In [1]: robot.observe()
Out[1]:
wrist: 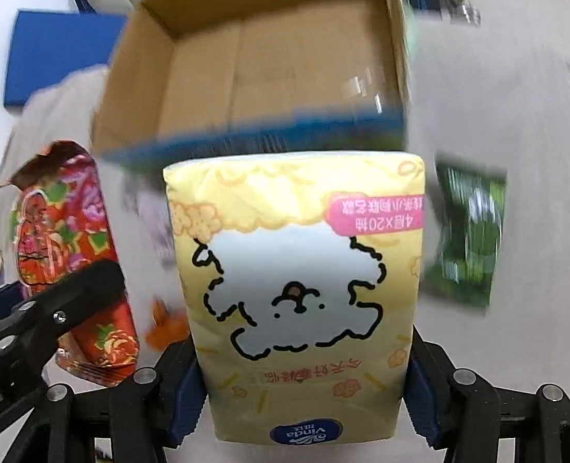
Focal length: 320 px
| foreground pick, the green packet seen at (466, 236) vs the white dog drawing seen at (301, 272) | the white dog drawing |
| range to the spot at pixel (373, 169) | 7 cm |
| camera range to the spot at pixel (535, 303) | 23 cm |
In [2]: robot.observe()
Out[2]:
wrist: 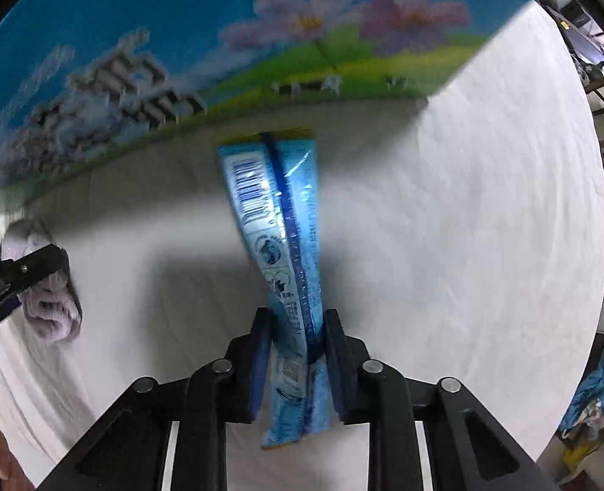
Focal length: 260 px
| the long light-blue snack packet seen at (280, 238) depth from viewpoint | 9 cm |
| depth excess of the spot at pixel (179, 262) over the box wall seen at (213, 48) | 6 cm |
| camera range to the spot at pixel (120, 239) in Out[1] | 38 cm |
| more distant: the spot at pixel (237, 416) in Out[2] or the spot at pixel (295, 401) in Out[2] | the spot at pixel (295, 401) in Out[2] |
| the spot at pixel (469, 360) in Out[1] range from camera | 24 cm |
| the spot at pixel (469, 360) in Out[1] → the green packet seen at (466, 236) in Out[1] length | 12 cm |
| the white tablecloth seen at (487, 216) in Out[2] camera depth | 11 cm |
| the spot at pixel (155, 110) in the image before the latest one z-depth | 40 cm |
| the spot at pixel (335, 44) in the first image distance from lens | 33 cm |
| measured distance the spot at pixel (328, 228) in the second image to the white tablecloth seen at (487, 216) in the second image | 9 cm |
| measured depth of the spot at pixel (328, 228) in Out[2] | 11 cm |
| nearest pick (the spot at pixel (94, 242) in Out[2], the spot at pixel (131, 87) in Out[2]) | the spot at pixel (131, 87) in Out[2] |
